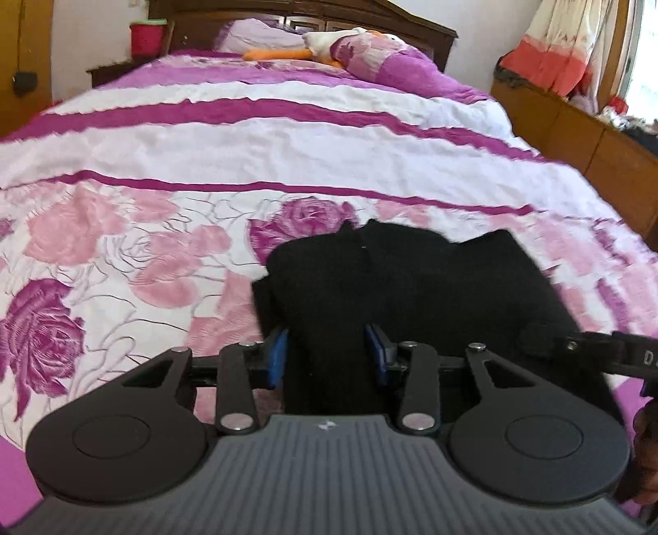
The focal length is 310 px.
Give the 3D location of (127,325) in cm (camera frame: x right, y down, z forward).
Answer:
(-12.3, 4.2, 15.7)

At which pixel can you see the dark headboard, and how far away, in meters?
(309,16), 1.516 meters

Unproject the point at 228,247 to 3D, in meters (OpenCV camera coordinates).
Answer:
(-0.077, -0.008, 0.231)

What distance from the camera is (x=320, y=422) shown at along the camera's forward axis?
0.198ft

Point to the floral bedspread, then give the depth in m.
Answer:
(164,255), 0.208 m

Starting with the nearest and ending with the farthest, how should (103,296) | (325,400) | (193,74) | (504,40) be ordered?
(325,400) → (103,296) → (193,74) → (504,40)

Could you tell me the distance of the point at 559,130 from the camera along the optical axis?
138.2 cm

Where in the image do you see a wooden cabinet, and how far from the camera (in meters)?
(576, 131), 1.256 meters

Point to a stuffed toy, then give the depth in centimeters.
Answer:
(329, 45), 117.2 centimeters

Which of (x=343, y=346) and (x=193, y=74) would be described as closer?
(x=343, y=346)

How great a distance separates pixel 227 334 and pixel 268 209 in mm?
139

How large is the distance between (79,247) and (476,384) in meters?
0.270

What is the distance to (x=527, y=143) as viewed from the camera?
167.1 cm

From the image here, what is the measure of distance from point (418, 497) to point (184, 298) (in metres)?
0.183

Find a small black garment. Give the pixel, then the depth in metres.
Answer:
(411,283), 0.178 metres

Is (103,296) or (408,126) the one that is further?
(408,126)

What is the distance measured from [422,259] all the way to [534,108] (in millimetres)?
2172

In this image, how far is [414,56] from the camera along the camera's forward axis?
3.033ft

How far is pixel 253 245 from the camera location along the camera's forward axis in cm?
23.9

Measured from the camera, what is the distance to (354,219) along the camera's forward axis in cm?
28.6

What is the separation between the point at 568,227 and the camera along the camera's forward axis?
390mm

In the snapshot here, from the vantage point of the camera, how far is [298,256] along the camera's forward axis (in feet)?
0.584
